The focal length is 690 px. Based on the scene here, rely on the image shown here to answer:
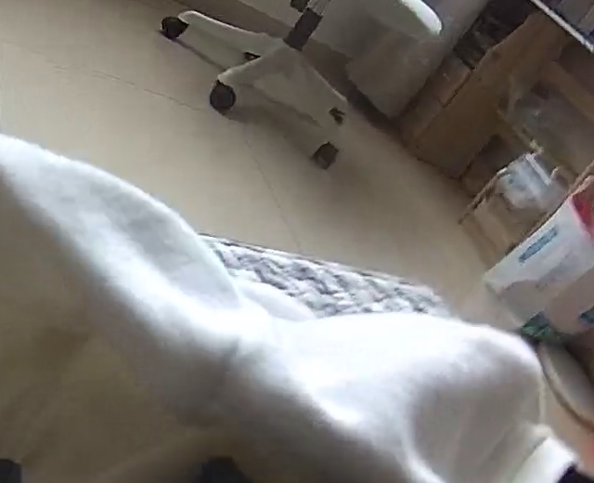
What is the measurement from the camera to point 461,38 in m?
2.32

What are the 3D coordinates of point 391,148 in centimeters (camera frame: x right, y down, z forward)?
(31.9, -30.6, 227.7)

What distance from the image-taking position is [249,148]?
5.116 ft

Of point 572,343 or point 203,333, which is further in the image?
point 572,343

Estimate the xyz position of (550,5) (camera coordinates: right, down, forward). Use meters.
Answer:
(0.971, -0.858, 2.334)

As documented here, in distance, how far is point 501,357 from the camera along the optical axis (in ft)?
0.49

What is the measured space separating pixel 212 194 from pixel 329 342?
3.872ft

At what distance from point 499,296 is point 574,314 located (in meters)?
0.22

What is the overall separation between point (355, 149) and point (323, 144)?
301 mm

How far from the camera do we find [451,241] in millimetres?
1998

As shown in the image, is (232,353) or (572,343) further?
(572,343)

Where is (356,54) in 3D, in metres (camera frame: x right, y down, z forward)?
(0.238, -0.670, 2.453)

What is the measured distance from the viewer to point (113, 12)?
1.72 meters

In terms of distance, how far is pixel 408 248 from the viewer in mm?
1736

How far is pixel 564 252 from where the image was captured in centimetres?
175.5

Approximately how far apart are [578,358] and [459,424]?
202.7cm

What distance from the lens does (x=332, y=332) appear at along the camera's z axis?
0.446 feet

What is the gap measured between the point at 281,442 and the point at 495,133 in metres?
2.49

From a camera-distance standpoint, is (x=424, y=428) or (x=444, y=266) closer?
(x=424, y=428)

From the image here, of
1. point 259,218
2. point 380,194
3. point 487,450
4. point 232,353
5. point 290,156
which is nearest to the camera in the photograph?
point 232,353

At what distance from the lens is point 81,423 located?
0.13 meters

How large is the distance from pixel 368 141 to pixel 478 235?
443 millimetres

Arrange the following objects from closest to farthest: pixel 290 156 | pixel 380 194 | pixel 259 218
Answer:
1. pixel 259 218
2. pixel 290 156
3. pixel 380 194
